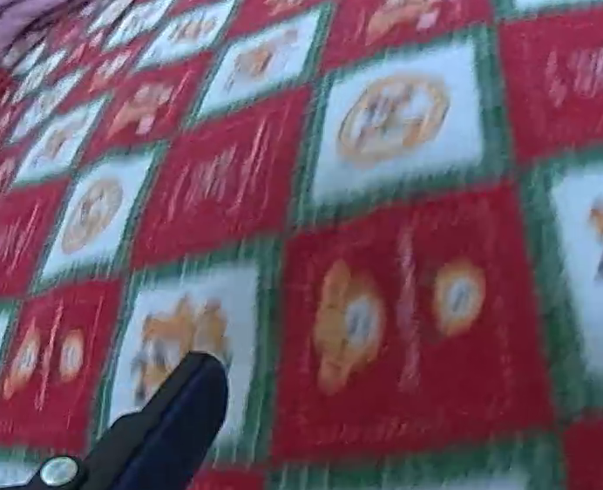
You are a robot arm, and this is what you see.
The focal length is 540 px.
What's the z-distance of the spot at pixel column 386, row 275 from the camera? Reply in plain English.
The spot at pixel column 386, row 275 is at a depth of 0.186 m.
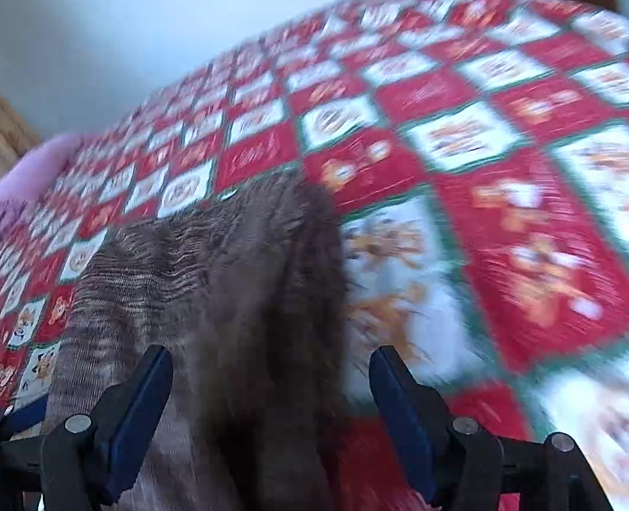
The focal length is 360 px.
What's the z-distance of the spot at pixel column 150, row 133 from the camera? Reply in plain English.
The spot at pixel column 150, row 133 is at a depth of 0.740 m.
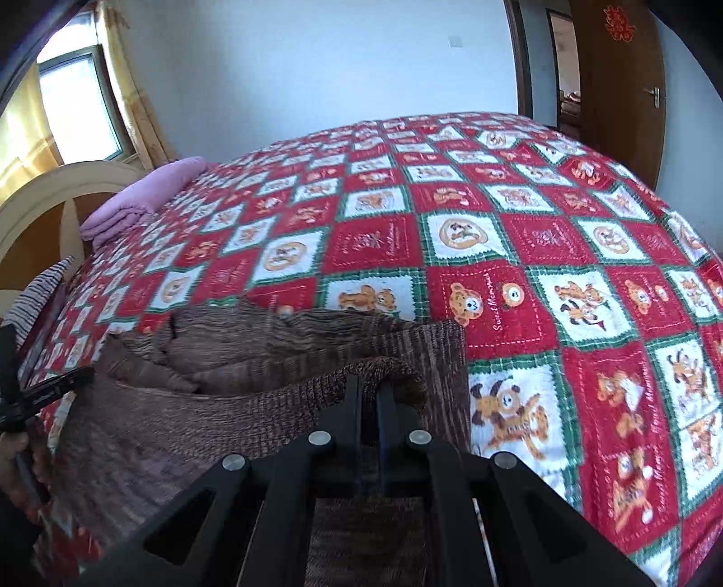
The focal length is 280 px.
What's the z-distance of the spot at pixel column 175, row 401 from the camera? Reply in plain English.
The spot at pixel column 175, row 401 is at a depth of 0.172 m.
